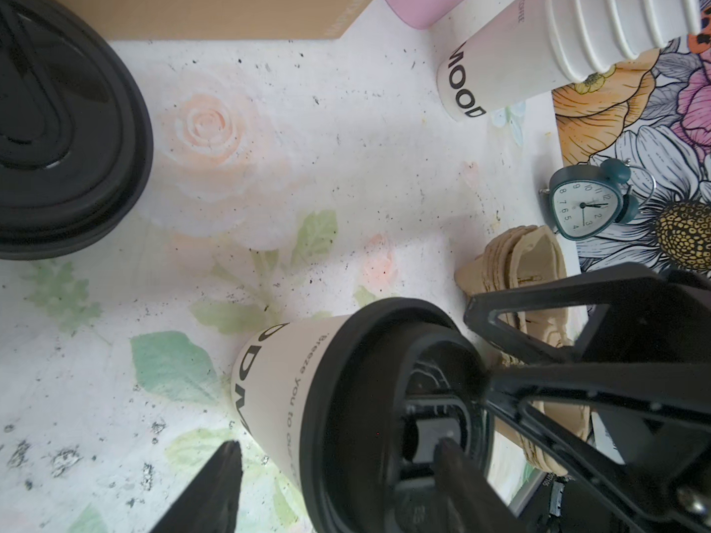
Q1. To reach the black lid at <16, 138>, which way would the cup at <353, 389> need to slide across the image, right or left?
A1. left

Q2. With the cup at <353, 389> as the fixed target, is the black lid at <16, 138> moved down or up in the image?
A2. down

